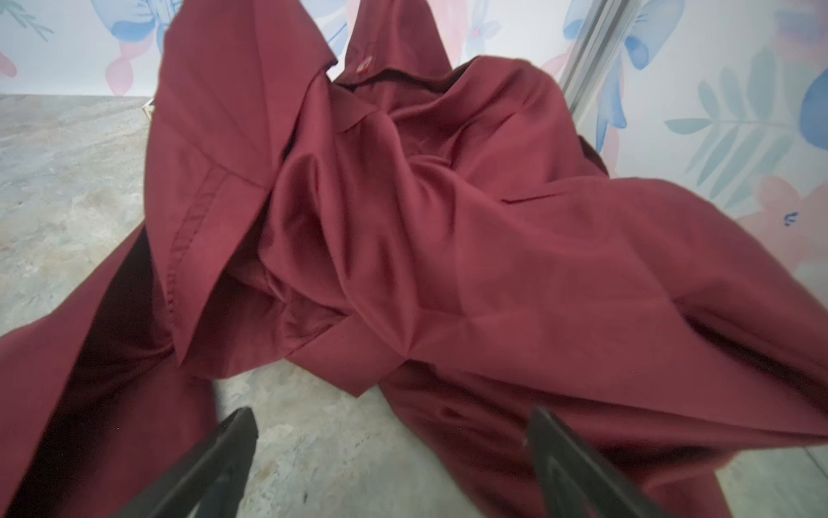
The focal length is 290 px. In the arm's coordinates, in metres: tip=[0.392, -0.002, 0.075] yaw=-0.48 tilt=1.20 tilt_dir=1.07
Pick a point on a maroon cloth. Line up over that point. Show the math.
Maroon cloth: pixel (441, 231)
Spot straight below the gripper: (381, 462)
Offset right in the picture ≈ 0.021 m
Offset up in the picture ≈ 0.065 m
Picture right, in the arm's axes = (cos(yaw), sin(yaw)) = (cos(-0.48), sin(-0.48)) = (0.887, -0.462)
Picture up, in the arm's axes = (-sin(yaw), cos(yaw)) = (0.462, 0.887)
Move = offset right · picture right + offset up · picture up = 0.021 · (0.887, -0.462) + 0.065 · (0.462, 0.887) = (0.049, 0.048) m
Goal = tip + move = (0.392, -0.002) + (0.049, 0.048) = (0.441, 0.046) m
Length of the move = √(0.049² + 0.048²) = 0.069 m
Lined up before the move (within 0.02 m)? 0.069 ≥ 0.02, so no
